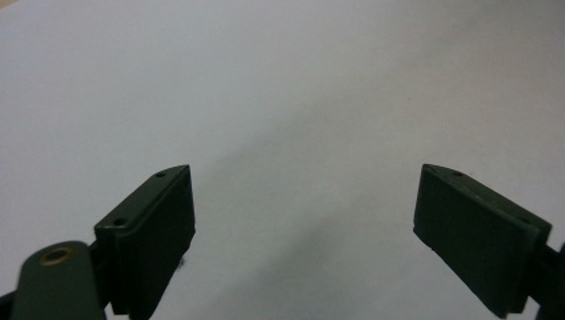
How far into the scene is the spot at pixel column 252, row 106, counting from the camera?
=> 7.7 in
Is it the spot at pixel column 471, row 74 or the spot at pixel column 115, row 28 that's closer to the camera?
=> The spot at pixel column 471, row 74
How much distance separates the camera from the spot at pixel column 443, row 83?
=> 7.2 in
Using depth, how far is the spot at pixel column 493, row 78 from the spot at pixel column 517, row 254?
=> 6.2 in
